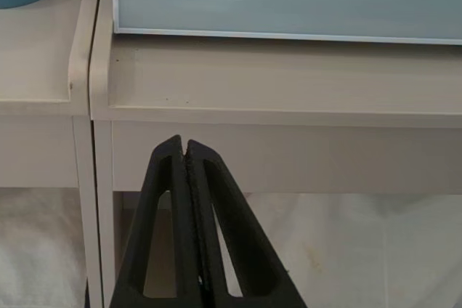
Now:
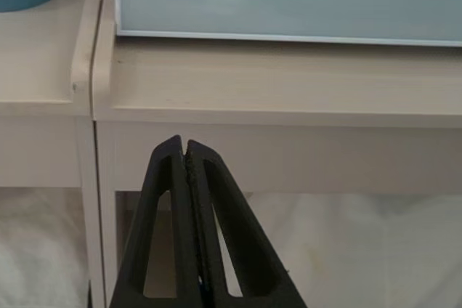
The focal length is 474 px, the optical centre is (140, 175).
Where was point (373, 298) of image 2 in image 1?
[372, 298]
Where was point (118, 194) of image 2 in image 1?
[116, 194]
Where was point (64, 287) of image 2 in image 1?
[61, 287]
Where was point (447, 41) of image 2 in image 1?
[449, 39]
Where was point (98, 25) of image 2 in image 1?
[95, 22]
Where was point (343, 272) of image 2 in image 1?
[342, 271]
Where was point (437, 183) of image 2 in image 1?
[438, 183]
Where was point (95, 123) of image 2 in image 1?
[93, 122]
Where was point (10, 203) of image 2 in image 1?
[6, 202]
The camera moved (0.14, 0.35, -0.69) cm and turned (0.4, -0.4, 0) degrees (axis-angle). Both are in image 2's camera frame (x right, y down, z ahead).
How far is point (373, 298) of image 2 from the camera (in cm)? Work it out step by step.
Same point in image 1: (372, 298)
Lens distortion: small
Corrected for the turn = (372, 298) rotated by (-0.4, 0.4, 0) degrees = (377, 302)
Disparity in x = 377 - 373 = 4 px, too small to triangulate
Estimated depth ≈ 70.3 cm
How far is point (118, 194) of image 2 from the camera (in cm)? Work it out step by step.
Same point in image 1: (116, 194)
Lens distortion: small
Corrected for the turn = (116, 194) rotated by (-0.4, 0.4, 0) degrees = (119, 197)
Disparity in y = 197 - 194 = 3 px, too small to triangulate
Estimated depth ≈ 48.3 cm
